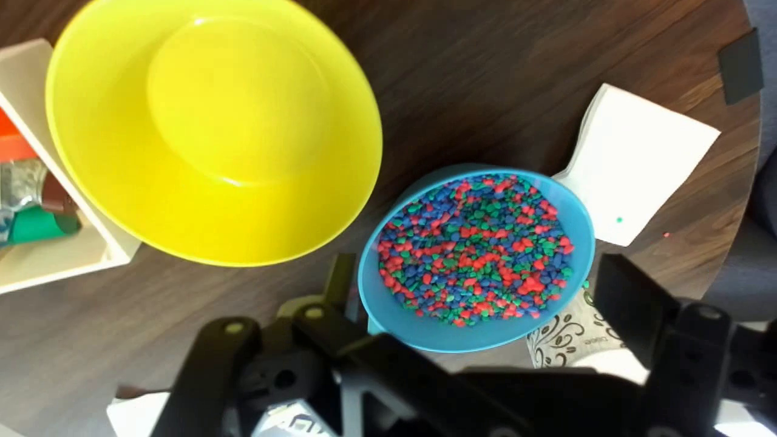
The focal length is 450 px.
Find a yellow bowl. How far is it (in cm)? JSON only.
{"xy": [243, 227], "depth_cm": 31.2}
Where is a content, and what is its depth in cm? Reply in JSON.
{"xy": [473, 249], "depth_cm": 35.9}
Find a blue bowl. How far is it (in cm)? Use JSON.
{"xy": [453, 337], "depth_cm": 37.9}
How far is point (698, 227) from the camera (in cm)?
41.6
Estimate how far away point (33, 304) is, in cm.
38.6
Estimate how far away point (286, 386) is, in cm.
11.4
